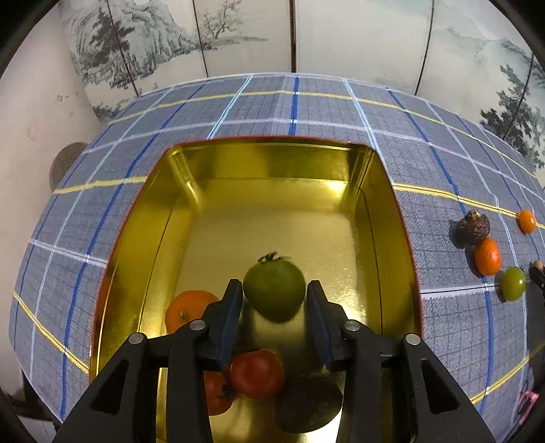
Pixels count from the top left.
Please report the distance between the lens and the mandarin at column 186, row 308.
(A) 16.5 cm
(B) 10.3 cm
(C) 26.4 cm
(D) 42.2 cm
B
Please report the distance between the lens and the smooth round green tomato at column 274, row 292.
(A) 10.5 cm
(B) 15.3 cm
A
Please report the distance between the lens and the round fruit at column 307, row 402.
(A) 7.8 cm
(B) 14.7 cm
A
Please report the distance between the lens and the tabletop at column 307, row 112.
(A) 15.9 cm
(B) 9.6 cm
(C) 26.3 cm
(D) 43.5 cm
C
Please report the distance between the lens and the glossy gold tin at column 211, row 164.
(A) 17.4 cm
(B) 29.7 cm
A
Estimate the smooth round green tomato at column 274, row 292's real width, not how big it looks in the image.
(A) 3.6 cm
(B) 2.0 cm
A
